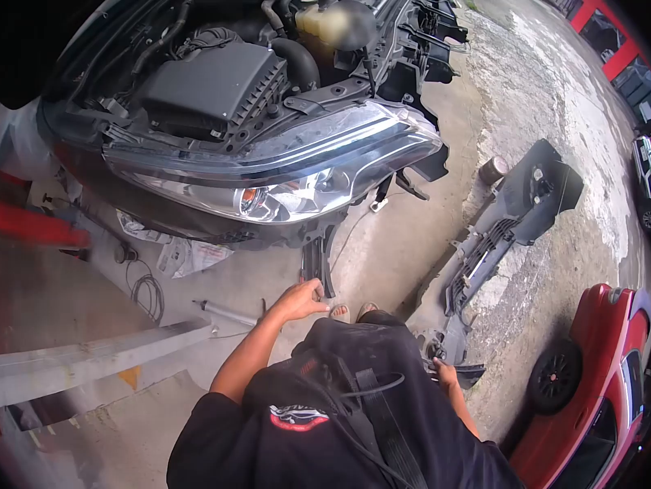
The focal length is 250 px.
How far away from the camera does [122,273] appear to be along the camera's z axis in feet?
4.676

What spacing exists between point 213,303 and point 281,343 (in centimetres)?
49.4

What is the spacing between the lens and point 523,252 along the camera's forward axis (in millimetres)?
1562

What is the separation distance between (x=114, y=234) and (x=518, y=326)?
316.5 cm

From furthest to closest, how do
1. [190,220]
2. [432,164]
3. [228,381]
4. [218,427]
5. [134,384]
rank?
[134,384], [432,164], [190,220], [228,381], [218,427]

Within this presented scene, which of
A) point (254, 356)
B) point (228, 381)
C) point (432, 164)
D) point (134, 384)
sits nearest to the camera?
point (228, 381)

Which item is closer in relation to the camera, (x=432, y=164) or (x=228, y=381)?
(x=228, y=381)

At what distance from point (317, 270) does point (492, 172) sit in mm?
1470

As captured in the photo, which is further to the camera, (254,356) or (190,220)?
(190,220)

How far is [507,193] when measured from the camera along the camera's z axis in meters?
1.468

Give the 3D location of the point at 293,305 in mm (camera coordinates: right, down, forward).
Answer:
(-68, 128, 512)

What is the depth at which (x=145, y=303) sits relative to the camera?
1436 mm

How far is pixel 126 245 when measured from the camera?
1.320 m

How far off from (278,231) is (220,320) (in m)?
0.824

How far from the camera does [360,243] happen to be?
4.919ft

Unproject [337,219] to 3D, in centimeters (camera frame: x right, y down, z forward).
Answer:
(5.0, -10.9, 107.7)

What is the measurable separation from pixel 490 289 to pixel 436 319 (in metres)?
0.632

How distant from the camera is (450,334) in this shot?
1382 mm

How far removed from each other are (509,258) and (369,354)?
1.772 m

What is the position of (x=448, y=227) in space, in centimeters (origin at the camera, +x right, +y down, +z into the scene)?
(85.1, -12.0, 157.5)

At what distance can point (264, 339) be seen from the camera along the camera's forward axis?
17.73 inches

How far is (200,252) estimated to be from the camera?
139.8 centimetres
